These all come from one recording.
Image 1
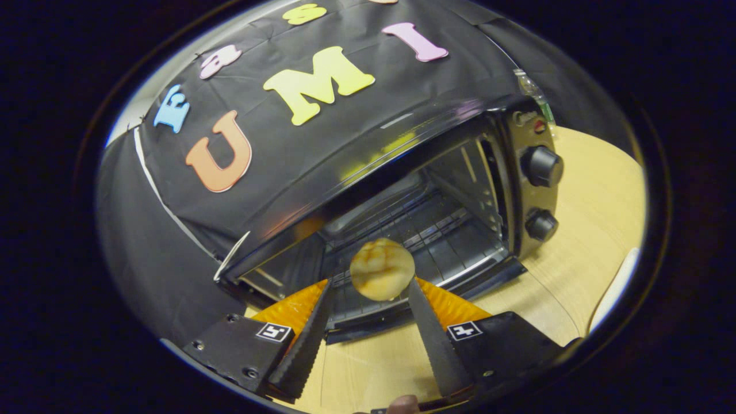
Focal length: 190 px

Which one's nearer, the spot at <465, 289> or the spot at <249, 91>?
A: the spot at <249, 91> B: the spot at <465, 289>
B
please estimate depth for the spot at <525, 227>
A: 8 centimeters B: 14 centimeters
B
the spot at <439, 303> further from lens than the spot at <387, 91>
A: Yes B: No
B
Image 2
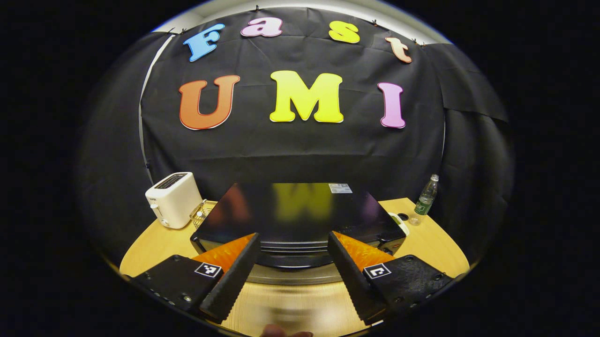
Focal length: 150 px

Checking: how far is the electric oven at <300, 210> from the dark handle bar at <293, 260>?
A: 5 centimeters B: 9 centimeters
B
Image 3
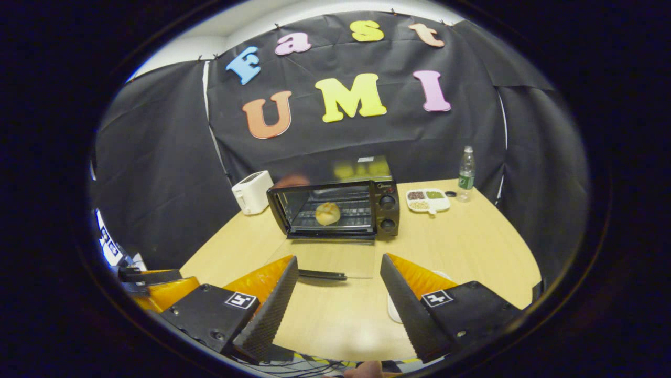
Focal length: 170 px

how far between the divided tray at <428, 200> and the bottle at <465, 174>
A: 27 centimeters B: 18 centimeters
B
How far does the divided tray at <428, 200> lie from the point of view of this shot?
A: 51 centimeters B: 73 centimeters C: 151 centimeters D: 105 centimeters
A
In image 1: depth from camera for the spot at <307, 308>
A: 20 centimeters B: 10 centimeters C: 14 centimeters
B
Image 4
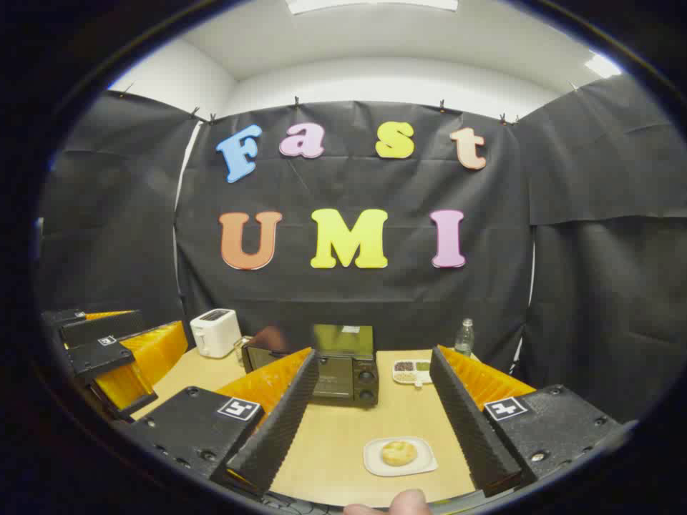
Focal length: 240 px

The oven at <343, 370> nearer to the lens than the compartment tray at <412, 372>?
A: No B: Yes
B
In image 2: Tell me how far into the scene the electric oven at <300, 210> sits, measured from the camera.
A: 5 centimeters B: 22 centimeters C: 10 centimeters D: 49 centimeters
B
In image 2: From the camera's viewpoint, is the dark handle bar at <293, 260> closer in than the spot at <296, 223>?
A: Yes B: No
A
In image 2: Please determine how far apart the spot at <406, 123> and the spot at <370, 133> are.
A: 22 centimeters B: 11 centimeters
A
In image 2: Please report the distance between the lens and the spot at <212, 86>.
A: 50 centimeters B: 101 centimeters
A
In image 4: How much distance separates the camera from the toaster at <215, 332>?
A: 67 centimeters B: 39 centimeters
A
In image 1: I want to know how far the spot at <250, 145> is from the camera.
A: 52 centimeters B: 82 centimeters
A
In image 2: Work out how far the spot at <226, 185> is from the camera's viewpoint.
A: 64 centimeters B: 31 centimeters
A
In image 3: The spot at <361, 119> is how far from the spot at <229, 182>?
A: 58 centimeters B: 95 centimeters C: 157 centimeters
B
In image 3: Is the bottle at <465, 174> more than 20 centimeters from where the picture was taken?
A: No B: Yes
B
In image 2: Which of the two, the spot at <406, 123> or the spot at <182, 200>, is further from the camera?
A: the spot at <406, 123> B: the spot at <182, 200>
A
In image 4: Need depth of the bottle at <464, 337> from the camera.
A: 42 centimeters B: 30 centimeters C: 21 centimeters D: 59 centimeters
D
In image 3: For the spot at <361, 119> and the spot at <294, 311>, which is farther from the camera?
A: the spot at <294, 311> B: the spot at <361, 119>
B
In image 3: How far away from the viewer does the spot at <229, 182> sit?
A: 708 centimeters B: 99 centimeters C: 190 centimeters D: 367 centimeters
B
